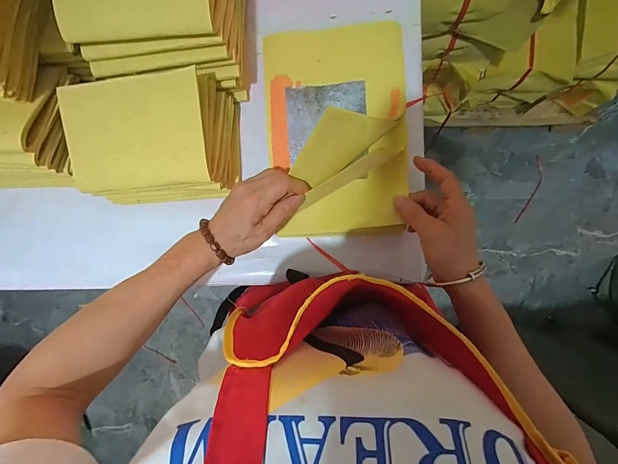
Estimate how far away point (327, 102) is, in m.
0.281
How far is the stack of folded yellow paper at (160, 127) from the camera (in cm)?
36.7
